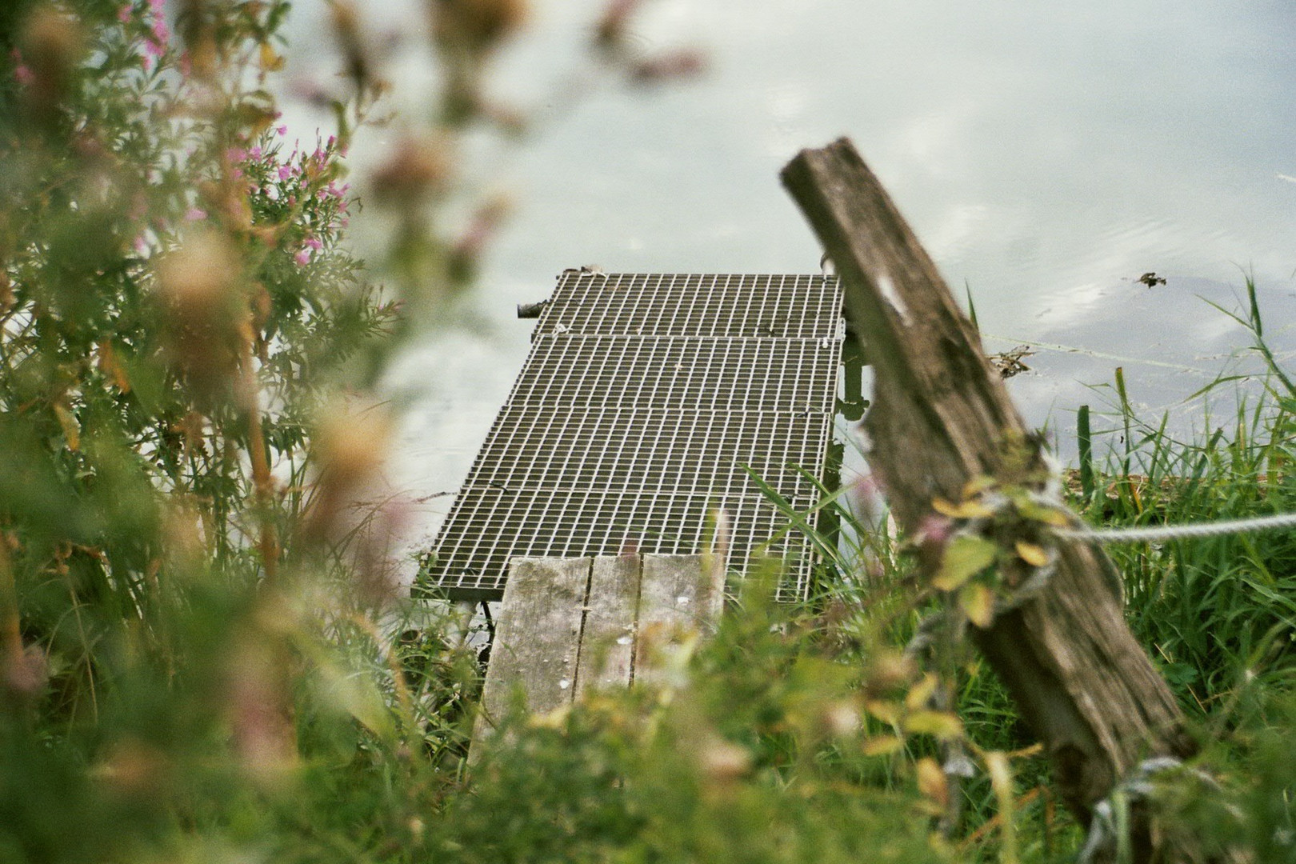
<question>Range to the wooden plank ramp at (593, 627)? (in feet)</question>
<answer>Estimated at 12.5 feet.</answer>
